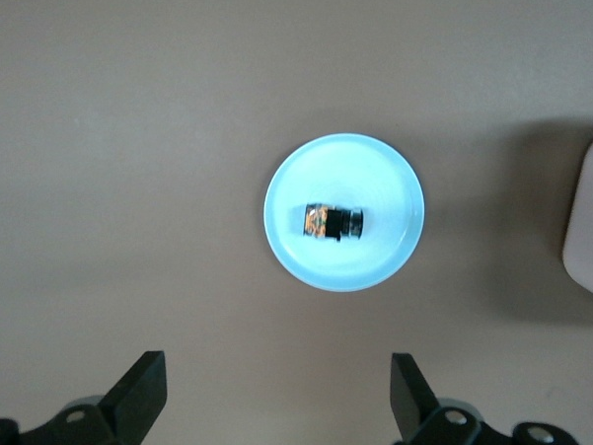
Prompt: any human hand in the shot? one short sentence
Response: No, there's no human hand in view.

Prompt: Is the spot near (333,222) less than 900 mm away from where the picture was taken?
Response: yes

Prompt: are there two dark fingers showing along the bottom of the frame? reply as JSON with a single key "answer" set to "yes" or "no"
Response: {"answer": "yes"}

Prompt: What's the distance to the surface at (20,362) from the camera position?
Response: roughly 517 mm

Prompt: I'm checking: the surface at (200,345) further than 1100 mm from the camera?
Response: no

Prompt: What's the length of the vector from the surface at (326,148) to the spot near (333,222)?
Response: roughly 85 mm

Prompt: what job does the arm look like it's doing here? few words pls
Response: picking a small part off a plate

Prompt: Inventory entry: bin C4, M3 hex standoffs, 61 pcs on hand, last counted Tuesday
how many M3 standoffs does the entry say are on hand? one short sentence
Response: The entry lists 61 pcs on hand.

